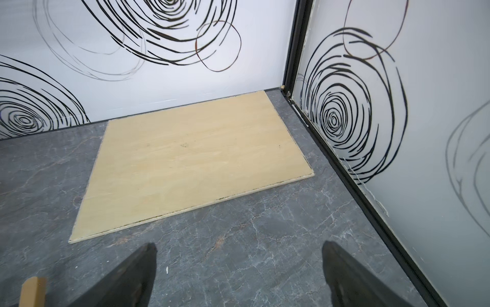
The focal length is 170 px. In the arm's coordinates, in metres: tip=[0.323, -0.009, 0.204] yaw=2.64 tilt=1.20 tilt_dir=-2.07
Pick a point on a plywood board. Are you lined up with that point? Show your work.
Plywood board: pixel (191, 164)
Spot straight below the gripper: (242, 293)
Gap right in the picture: about -0.111 m
Gap up in the picture: about 0.204 m
Picture right, in the arm's axes = (cos(yaw), sin(yaw)) = (cos(2.64), sin(2.64)) = (-0.877, 0.481)
Picture up, in the arm's axes = (-sin(yaw), cos(yaw)) = (-0.481, -0.877)
Move = gap right * picture right + gap up * picture up = -0.111 * (-0.877, 0.481) + 0.204 * (-0.481, -0.877) = (-0.001, -0.232) m
Target = tip + move = (0.323, -0.009) + (-0.001, -0.232) = (0.322, -0.241) m
Distance to move = sqrt((-0.001)^2 + (-0.232)^2) = 0.232 m
Lined up (within 0.02 m)? 0.232 >= 0.02, so no
